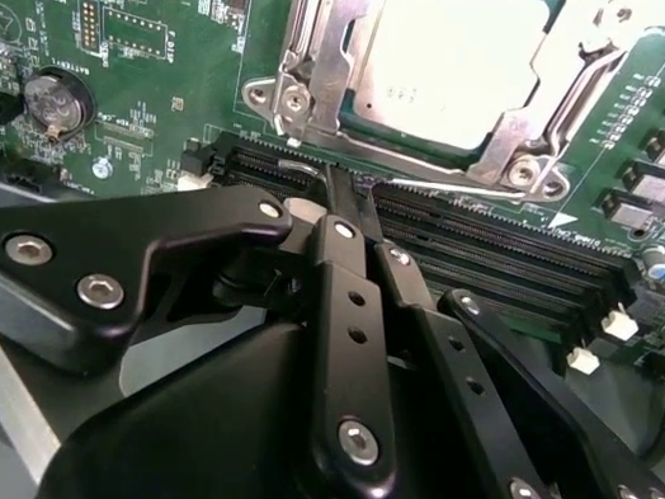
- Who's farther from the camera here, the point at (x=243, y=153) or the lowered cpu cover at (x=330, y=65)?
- the point at (x=243, y=153)
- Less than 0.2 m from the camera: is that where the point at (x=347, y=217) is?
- yes
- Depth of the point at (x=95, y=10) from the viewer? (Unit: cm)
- 14.1 cm
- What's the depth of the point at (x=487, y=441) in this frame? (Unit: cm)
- 7.4 cm
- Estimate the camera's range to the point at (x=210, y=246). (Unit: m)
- 0.095 m
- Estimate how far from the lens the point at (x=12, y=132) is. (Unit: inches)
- 6.9 in
